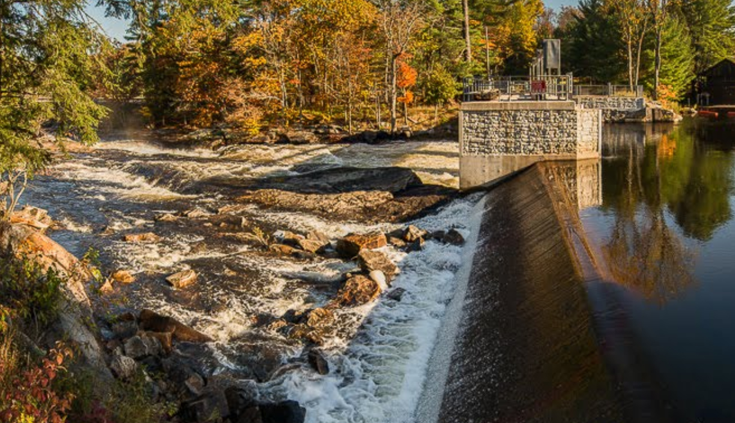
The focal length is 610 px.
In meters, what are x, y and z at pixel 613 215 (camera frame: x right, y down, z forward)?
(6.92, 0.11, 17.27)

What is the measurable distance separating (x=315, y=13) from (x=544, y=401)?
4606 cm

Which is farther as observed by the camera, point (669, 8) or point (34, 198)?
point (669, 8)

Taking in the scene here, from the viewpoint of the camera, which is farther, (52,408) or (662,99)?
(662,99)

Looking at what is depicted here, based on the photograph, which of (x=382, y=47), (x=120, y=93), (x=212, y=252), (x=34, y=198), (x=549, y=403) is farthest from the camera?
(x=382, y=47)

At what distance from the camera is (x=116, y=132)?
55.2 m

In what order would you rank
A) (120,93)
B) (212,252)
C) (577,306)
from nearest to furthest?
(577,306) < (120,93) < (212,252)

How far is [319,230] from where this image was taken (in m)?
21.0

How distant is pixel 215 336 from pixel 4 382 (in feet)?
20.9

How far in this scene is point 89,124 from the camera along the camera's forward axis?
12.3 meters

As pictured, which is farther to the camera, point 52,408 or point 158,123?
point 158,123

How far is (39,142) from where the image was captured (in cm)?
1309

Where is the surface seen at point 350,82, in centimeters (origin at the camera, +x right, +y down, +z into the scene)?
(-131, -1013, 4822)

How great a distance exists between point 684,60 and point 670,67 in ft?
12.7

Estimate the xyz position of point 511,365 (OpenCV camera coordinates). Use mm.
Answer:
(2251, 2400, 9617)

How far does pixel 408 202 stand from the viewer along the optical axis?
24438 mm

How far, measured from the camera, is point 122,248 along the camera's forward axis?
18375mm

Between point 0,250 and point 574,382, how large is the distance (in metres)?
9.31

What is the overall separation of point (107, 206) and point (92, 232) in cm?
447

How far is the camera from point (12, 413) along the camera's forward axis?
5.78m

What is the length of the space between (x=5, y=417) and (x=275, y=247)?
12.7 m

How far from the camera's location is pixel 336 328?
43.3ft

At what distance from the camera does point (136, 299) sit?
1451 centimetres
